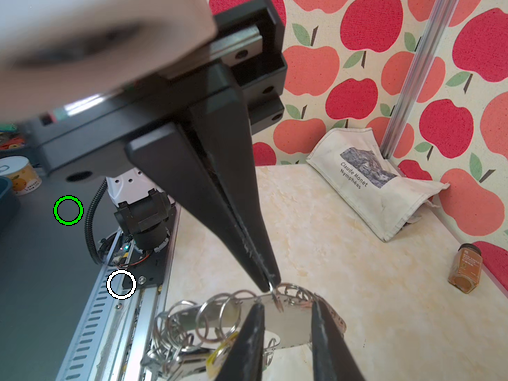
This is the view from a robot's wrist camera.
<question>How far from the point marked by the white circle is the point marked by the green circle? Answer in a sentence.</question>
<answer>Measured in 3D, the distance from the point marked by the green circle to the point marked by the white circle is 26.7 cm.</answer>
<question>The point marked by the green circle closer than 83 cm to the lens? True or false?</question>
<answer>true</answer>
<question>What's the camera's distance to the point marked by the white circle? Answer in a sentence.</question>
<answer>Measured from the camera, the point marked by the white circle is 49.8 cm away.</answer>
